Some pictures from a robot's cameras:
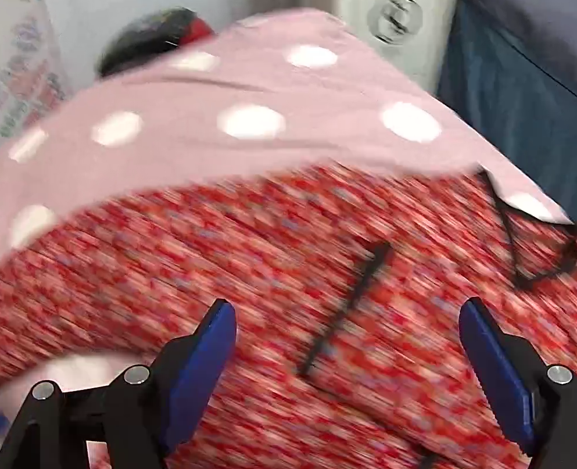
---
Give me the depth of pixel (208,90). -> 0.475 m
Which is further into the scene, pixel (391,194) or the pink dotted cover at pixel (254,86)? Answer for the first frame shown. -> the pink dotted cover at pixel (254,86)
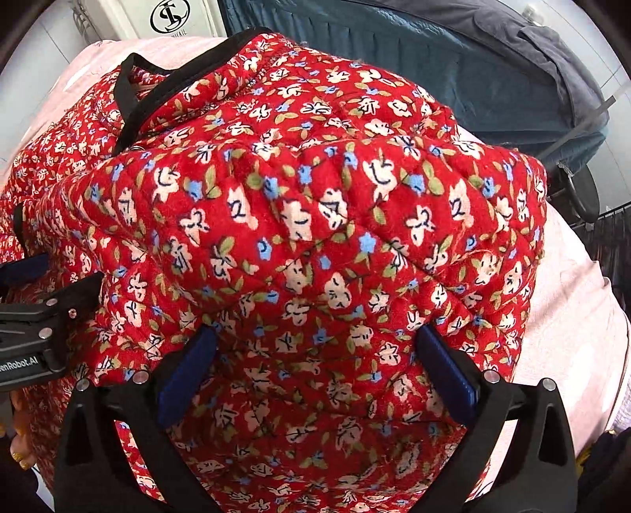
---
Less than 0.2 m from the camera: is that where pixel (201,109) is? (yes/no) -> yes
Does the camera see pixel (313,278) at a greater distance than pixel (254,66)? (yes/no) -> no
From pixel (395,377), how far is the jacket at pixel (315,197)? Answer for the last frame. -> 0.080 m
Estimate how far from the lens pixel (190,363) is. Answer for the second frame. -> 0.076 m
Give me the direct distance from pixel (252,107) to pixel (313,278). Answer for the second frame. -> 0.111 m
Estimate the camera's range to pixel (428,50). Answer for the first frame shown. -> 0.850 m
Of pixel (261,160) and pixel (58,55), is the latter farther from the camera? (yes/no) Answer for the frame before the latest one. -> yes
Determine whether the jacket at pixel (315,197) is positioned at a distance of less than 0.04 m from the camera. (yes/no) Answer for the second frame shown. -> no
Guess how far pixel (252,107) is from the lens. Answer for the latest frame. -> 0.121 m
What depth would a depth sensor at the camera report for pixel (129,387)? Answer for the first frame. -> 0.075 m
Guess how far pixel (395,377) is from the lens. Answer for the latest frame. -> 0.091 m
